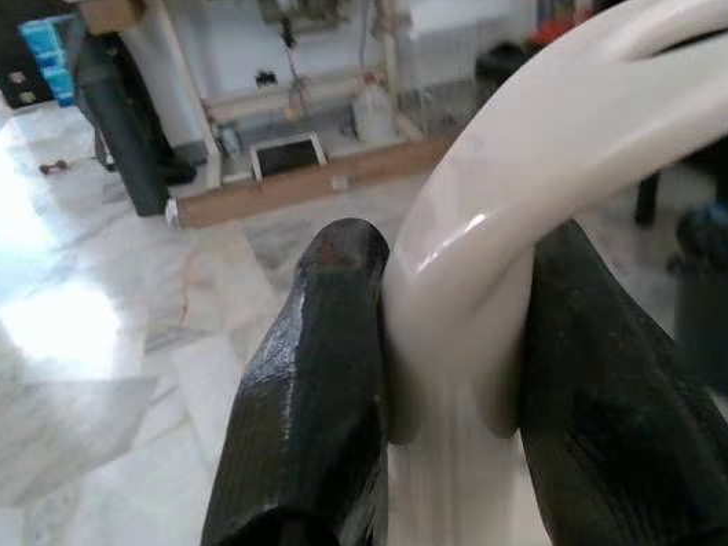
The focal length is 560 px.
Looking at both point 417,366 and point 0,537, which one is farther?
point 0,537

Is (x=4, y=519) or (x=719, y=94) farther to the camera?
(x=4, y=519)

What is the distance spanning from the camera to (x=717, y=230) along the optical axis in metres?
0.906

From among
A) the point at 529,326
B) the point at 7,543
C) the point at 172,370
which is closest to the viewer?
the point at 529,326

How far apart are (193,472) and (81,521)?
0.193 metres

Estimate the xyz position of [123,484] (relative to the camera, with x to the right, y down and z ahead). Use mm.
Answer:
(-436, 384, 1042)

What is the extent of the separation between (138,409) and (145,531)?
0.976 ft

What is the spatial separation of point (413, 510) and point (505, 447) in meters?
0.019

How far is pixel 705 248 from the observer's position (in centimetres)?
89.5

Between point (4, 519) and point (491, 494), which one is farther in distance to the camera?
point (4, 519)

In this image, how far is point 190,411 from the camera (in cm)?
116.2

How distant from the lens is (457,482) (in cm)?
8.4

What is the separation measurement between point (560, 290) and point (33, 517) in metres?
1.205

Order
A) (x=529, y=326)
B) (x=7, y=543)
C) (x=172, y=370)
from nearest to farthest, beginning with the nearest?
(x=529, y=326), (x=7, y=543), (x=172, y=370)

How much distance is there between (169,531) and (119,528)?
0.312 ft

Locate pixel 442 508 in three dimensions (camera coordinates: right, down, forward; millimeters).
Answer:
(12, 37, 87)

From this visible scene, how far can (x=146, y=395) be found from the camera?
122.3 cm

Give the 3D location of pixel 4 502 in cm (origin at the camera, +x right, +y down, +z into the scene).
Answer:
(-65.2, 41.7, 105.8)

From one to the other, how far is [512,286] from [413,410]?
0.92 inches

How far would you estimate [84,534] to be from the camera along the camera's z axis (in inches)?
38.32

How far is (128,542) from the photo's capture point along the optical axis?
0.946 m

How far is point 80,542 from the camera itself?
963 mm

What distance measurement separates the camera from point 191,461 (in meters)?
1.057
